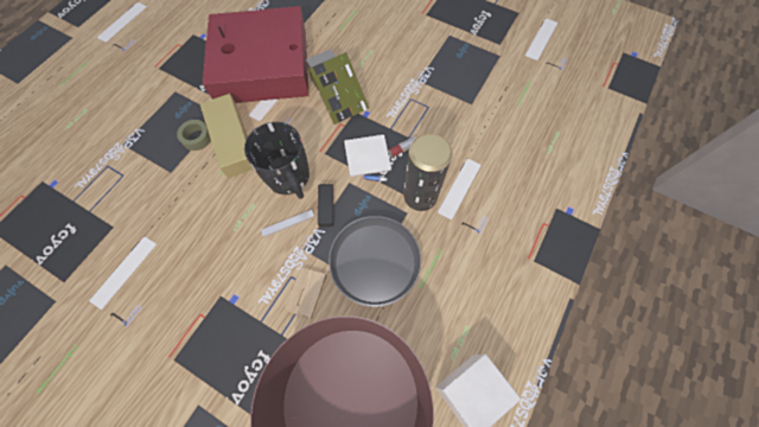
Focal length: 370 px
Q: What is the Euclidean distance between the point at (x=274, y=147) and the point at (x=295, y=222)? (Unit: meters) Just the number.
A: 0.124
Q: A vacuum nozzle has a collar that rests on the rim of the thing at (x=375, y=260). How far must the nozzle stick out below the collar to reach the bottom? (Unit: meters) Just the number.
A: 0.016
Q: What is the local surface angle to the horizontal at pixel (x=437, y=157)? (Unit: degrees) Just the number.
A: 0
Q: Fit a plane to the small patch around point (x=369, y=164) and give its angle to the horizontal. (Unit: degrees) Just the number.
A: 0
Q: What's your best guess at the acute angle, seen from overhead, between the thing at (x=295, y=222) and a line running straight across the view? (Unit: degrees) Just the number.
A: 24
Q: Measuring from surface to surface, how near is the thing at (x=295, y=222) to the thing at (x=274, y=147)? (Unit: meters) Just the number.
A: 0.022
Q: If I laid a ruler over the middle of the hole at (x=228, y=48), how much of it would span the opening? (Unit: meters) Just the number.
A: 0.024
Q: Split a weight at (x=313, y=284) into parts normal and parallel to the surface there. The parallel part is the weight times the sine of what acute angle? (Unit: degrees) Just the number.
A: 1
